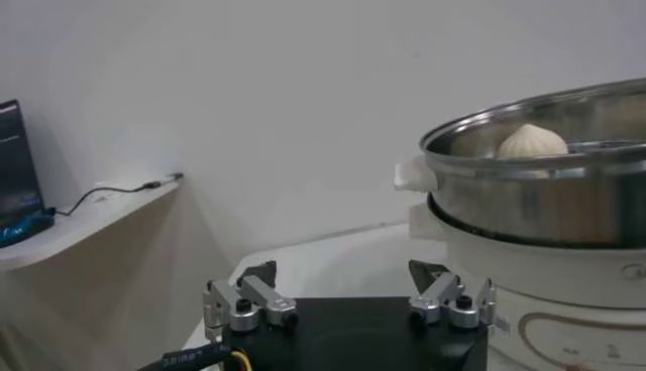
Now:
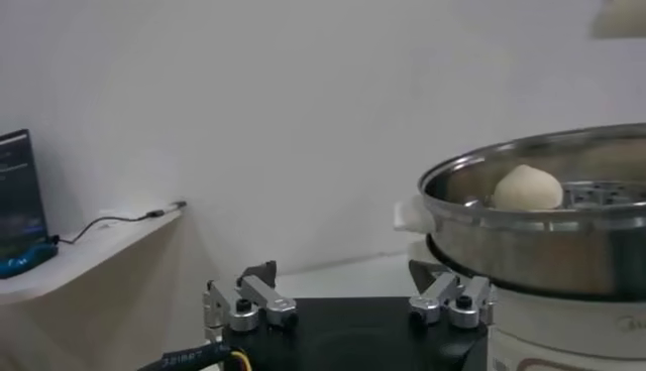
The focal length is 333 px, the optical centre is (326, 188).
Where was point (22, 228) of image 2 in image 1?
[18, 201]
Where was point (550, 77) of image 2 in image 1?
[557, 37]
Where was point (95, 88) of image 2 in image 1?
[84, 55]
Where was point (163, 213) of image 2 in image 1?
[159, 184]
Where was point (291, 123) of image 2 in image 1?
[288, 90]
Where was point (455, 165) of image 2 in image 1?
[459, 126]
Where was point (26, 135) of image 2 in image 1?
[16, 106]
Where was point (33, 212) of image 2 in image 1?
[28, 185]
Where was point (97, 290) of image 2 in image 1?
[97, 264]
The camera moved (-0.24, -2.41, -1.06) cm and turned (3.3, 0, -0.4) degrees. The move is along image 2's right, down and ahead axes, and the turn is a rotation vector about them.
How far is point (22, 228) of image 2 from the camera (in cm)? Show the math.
In image 1: (18, 201)
Lens distortion: small
Corrected for the turn = (18, 201) rotated by (-3.3, 0, 0.4) degrees = (17, 218)
Disparity in y = 218 - 228 = -10 px
Pixels from centre = 218 - 188 = 30 px
Depth = (focal length * move down - pixels from centre * move ahead) / disparity = (333 * (-2.41) - 30 * (-1.06)) / (-10) = (-802.53 - (-31.8)) / (-10) = -770.73 / (-10) = 77.1 cm
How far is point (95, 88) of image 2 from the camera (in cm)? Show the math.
In image 1: (84, 55)
Lens distortion: small
Corrected for the turn = (84, 55) rotated by (-3.3, 0, 0.4) degrees = (90, 75)
Disparity in y = 75 - 88 = -13 px
Pixels from centre = 75 - 188 = -113 px
Depth = (focal length * move down - pixels from centre * move ahead) / disparity = (333 * (-2.41) - (-113) * (-1.06)) / (-13) = (-802.53 - 119.78) / (-13) = -922.31 / (-13) = 70.9 cm
